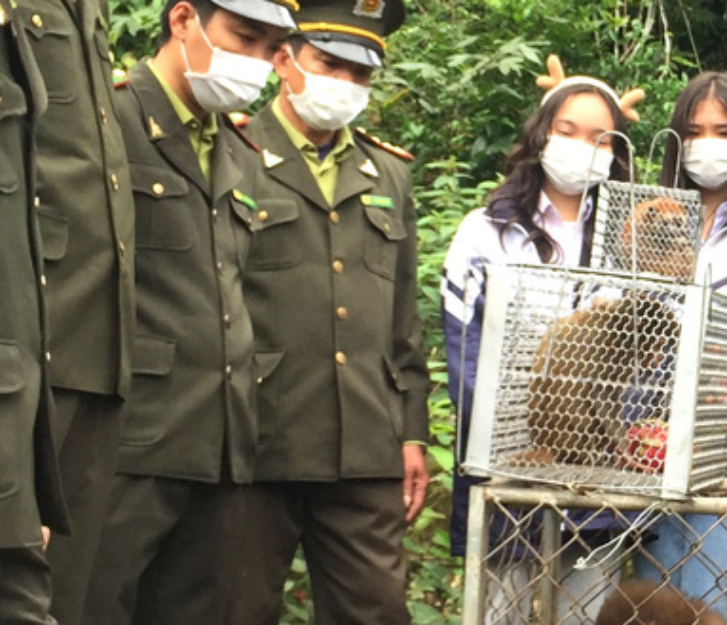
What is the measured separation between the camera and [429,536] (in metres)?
5.29

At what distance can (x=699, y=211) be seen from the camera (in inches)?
136

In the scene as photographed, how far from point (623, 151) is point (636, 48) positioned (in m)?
4.18

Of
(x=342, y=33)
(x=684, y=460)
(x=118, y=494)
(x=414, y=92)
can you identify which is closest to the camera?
(x=684, y=460)

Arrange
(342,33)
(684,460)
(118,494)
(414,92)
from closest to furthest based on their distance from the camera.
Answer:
(684,460)
(118,494)
(342,33)
(414,92)

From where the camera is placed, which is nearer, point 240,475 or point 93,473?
point 93,473

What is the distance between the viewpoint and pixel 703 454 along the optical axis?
298 cm

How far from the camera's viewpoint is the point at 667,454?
2911 millimetres

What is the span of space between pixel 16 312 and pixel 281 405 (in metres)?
1.51

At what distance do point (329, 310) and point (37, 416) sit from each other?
1512 millimetres

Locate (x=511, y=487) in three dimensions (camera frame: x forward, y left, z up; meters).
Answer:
(3.05, -0.26, -0.30)

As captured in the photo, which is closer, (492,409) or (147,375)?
(492,409)

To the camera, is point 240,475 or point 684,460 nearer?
point 684,460

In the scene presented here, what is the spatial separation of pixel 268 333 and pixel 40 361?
144cm

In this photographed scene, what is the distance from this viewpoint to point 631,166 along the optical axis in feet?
13.8

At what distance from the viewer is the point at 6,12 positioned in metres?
2.72

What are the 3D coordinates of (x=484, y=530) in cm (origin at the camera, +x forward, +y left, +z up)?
(301, -21, -37)

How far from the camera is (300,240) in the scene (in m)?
4.29

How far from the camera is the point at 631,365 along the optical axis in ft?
9.80

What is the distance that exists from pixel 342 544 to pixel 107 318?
1151mm

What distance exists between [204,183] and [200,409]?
502mm

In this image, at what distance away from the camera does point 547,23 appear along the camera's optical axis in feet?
27.4

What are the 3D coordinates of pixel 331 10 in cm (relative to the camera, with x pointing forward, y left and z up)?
(446, 8, 76)
